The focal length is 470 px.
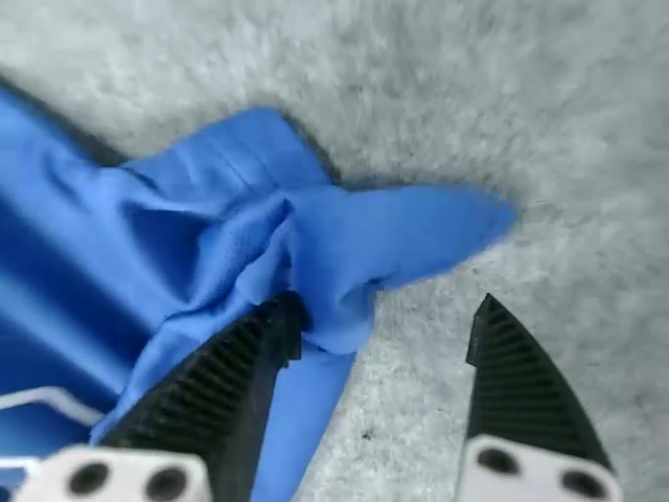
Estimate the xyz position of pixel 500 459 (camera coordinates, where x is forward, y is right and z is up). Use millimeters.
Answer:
(75, 27, -34)

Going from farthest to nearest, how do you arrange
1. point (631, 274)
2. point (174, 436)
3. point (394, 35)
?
1. point (631, 274)
2. point (394, 35)
3. point (174, 436)

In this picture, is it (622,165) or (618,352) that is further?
(618,352)

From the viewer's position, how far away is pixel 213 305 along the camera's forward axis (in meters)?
0.140

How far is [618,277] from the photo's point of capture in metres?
0.137

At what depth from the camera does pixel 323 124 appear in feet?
0.404

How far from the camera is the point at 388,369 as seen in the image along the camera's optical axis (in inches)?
6.15

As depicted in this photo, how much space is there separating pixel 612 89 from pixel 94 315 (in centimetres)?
15.7

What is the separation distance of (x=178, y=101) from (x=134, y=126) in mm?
14

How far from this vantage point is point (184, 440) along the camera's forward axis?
84mm

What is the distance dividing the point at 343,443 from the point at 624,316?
0.102 m

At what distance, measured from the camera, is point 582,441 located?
0.259 ft

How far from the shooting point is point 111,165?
12.8cm

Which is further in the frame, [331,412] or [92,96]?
[331,412]

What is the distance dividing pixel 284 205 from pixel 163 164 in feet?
0.110

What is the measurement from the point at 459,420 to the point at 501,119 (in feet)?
0.336

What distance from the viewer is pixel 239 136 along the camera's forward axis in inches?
4.80

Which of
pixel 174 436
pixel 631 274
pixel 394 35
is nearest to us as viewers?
pixel 174 436

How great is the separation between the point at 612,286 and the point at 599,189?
31 millimetres

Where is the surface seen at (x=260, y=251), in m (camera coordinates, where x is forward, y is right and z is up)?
(0.129, -0.018, -0.002)

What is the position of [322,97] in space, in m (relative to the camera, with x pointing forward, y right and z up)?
(0.120, -0.001, 0.037)

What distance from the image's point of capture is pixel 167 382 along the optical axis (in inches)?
3.76

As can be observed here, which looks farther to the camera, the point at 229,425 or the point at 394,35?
the point at 394,35
